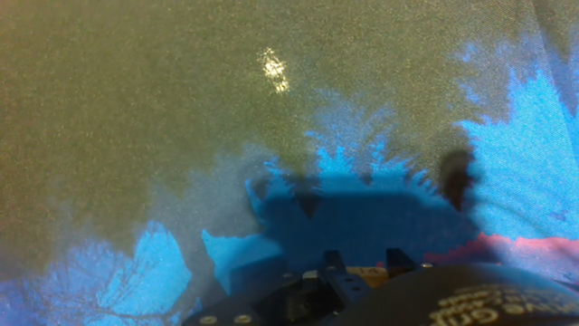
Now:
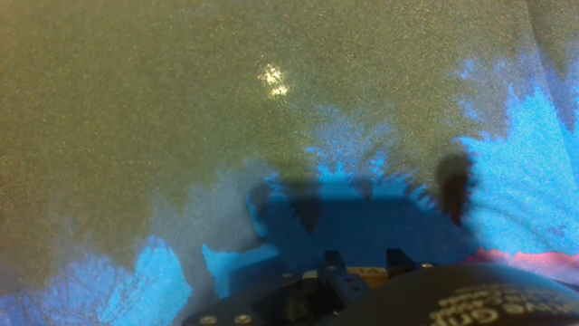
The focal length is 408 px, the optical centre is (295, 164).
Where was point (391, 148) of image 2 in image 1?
[391, 133]
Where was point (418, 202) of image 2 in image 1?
[418, 187]
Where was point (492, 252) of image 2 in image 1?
[493, 237]
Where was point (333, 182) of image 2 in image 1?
[333, 167]
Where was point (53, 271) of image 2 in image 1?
[53, 255]
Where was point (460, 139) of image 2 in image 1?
[460, 123]
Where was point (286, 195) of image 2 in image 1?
[285, 180]
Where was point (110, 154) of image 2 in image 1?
[109, 138]
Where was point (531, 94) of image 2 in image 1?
[533, 77]
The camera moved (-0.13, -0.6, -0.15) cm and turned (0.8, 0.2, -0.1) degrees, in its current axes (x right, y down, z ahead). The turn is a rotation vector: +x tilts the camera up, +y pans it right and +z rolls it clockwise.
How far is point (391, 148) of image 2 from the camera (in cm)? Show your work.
Match in image 1: (391, 133)
Lens distortion: small
With the camera's turn undone = (391, 133) rotated by (-0.8, -0.2, 0.1) degrees = (389, 139)
Shift in y = 139 − 148 = -9 px, too small to triangulate
Depth ≈ 24.5 cm
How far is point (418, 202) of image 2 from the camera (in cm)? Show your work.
Match in image 1: (418, 187)
Lens distortion: small
With the camera's turn undone = (418, 187) rotated by (-0.8, -0.2, 0.1) degrees = (417, 193)
Shift in y = 193 − 202 = -9 px, too small to triangulate
Depth ≈ 24.8 cm
